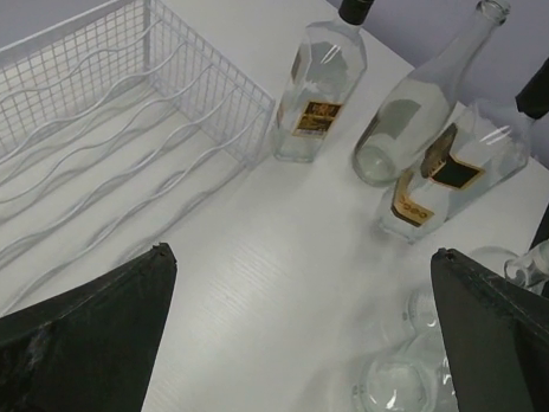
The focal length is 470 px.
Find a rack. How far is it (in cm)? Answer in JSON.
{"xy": [88, 134], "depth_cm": 56.8}
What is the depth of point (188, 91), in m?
0.644
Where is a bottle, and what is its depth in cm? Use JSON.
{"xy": [329, 65], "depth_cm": 50.3}
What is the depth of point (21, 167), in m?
0.522
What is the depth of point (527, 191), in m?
0.771
